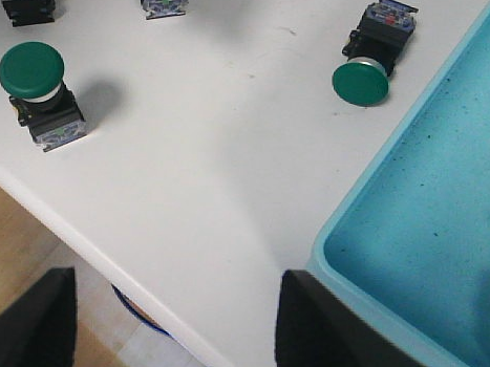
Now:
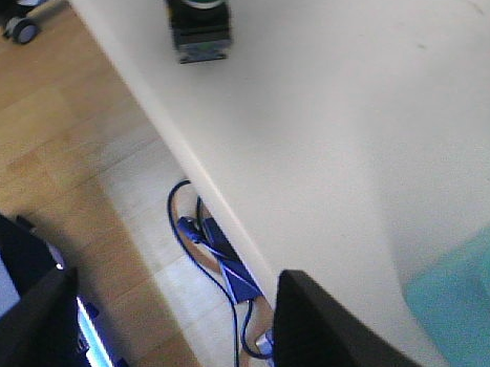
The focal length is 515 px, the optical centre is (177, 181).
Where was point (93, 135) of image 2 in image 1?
[18, 236]
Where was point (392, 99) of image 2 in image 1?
[240, 127]
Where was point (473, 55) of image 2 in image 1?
[295, 70]
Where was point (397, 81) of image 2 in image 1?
[239, 111]
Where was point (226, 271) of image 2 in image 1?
hidden
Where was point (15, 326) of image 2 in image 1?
on the gripper
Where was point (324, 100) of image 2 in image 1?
[182, 145]
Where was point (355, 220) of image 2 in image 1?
[239, 243]
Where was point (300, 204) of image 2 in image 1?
[188, 244]
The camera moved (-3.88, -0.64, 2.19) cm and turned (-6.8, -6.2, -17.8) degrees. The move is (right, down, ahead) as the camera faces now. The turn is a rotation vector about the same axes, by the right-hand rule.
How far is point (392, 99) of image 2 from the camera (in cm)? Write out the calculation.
Same point in image 1: (240, 127)
Lens distortion: small
Without the rotation = (240, 127) rotated by (6.8, 6.2, 17.8) degrees = (322, 95)
Shift in x = 322 − 392 = -70 px
Pixels from centre = 322 − 177 = 145 px
Depth = (focal length × move right − pixels from centre × move ahead) / shift = (515 × (-3.88) − 145 × 2.19) / (-70) = (-1998.2 − 317.55) / (-70) = -2315.75 / (-70) = 33.1 cm
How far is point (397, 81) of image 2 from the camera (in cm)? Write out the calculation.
Same point in image 1: (239, 111)
Lens distortion: small
Without the rotation = (239, 111) rotated by (6.8, 6.2, 17.8) degrees = (327, 79)
Shift in x = 327 − 397 = -70 px
Pixels from centre = 327 − 177 = 150 px
Depth = (focal length × move right − pixels from centre × move ahead) / shift = (515 × (-3.88) − 150 × 2.19) / (-70) = (-1998.2 − 328.5) / (-70) = -2326.7 / (-70) = 33.2 cm
